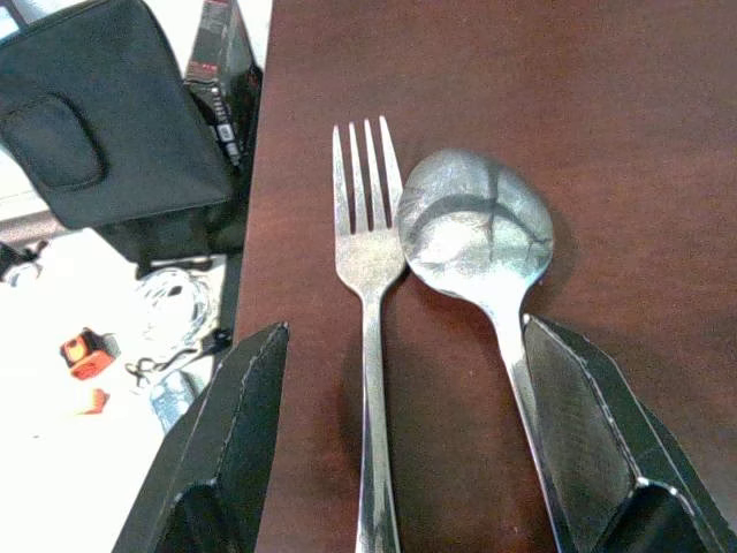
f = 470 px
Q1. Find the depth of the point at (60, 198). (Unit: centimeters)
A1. 83.2 centimeters

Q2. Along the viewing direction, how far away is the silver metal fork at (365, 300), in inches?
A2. 4.8 inches

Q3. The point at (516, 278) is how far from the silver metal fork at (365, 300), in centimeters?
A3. 3.8 centimeters

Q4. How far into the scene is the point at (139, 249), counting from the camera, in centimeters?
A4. 92.3 centimeters

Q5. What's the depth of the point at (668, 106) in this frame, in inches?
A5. 5.7 inches

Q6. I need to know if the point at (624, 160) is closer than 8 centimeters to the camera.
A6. no

